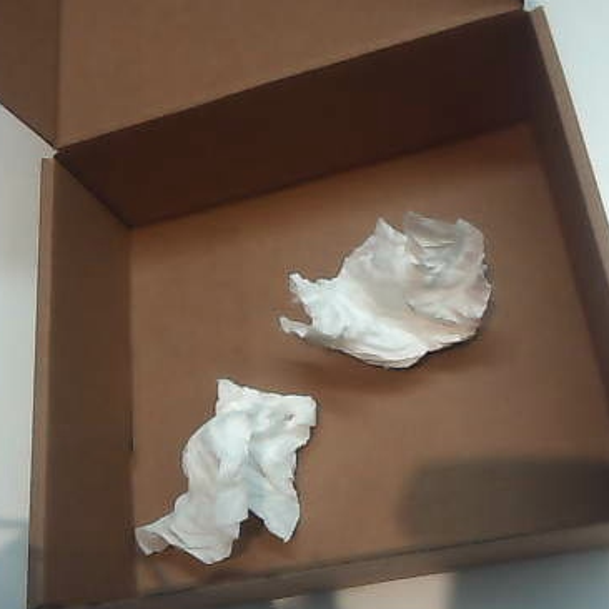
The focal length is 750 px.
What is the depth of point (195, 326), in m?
0.34
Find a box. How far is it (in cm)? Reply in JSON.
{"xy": [235, 130], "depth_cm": 30.7}
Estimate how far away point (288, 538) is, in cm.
28.8
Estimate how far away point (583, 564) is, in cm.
26.2
